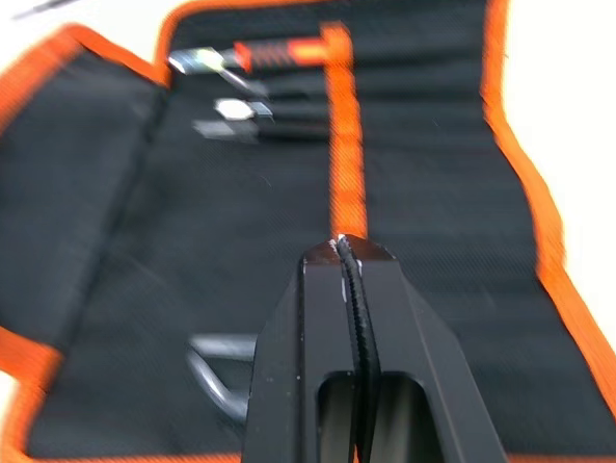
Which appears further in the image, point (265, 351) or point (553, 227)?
point (553, 227)

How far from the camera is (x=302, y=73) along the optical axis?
7.35 inches

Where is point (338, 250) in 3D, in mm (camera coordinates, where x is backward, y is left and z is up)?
(-87, -6, -4)

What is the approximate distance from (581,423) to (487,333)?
0.102ft

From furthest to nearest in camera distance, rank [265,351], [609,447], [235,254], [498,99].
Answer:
[498,99]
[235,254]
[609,447]
[265,351]

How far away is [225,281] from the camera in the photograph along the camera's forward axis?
13.7 centimetres

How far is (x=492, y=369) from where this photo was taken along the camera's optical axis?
4.65 inches

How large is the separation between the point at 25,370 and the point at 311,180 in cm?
11.4

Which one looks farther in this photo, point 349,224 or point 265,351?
point 349,224

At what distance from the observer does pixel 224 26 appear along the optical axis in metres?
0.196

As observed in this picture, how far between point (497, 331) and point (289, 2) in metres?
0.166

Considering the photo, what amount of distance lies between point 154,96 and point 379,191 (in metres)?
0.113

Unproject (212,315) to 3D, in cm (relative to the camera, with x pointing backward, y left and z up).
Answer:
(-13.0, 3.1, -2.7)

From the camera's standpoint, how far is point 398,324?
0.209 ft

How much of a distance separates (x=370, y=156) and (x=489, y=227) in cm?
5.2

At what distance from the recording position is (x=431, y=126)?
0.171 meters

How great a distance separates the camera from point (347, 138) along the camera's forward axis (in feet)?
0.551

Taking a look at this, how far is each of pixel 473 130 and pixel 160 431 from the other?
0.157 m

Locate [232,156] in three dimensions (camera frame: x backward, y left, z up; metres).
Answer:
(-0.167, 0.031, 0.031)

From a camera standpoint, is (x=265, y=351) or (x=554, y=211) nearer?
(x=265, y=351)

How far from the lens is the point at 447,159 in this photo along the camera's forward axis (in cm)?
16.0

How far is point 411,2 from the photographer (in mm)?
180

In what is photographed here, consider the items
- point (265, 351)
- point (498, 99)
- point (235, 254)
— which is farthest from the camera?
point (498, 99)
